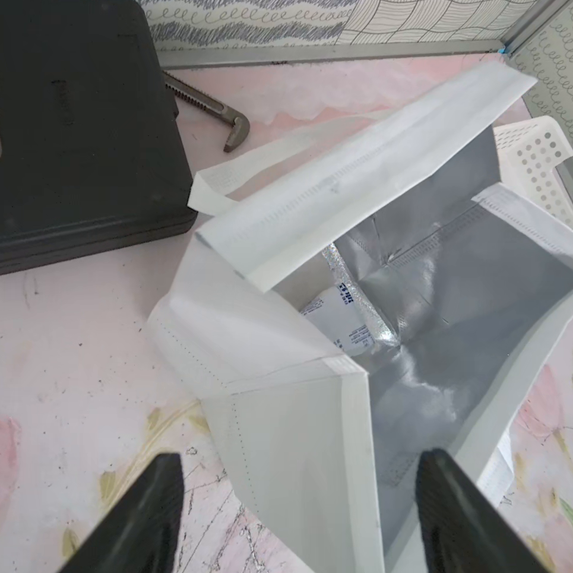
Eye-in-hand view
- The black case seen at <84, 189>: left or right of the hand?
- Left
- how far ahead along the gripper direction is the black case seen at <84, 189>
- 261mm
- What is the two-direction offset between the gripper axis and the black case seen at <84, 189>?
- Left 182mm, then down 23mm
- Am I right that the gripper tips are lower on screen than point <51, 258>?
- Yes
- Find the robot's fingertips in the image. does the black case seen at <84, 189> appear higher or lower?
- Higher
